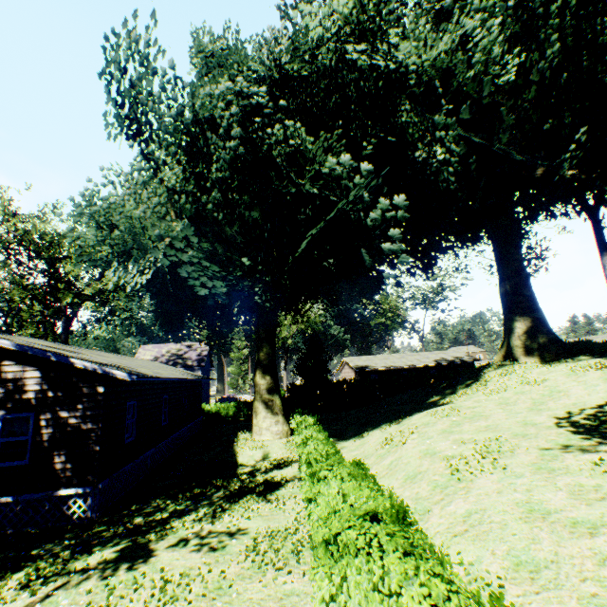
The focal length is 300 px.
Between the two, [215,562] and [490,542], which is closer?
[490,542]

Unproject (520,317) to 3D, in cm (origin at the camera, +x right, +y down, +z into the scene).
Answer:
(1372, 87, 1922)

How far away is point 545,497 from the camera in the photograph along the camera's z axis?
6641 mm

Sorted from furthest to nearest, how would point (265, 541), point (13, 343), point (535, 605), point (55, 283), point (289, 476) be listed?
point (55, 283), point (289, 476), point (13, 343), point (265, 541), point (535, 605)

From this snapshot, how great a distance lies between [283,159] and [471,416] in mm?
13047

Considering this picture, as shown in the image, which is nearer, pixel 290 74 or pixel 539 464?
pixel 539 464

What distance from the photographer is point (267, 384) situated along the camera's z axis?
1989cm

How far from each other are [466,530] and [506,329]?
17193 mm

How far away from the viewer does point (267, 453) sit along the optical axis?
53.2 ft

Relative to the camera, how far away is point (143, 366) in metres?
16.8

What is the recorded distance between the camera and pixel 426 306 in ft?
211

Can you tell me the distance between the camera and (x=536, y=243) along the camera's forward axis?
32906 millimetres

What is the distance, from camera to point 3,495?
9547mm

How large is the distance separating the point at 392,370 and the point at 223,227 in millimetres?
39028

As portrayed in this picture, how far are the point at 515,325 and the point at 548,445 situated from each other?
12.5 meters

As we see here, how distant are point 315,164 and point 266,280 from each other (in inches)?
217

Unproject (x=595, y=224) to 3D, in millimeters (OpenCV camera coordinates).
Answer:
(19039, -5170, 19812)

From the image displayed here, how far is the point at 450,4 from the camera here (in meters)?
12.4

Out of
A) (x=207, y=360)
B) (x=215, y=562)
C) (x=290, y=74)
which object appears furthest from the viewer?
(x=207, y=360)

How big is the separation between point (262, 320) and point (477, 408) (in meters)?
13.4

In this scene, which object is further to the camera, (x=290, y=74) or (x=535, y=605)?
(x=290, y=74)

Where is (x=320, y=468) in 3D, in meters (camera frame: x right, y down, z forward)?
(0.37, 3.63, 6.70)

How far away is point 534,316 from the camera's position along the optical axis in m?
18.9
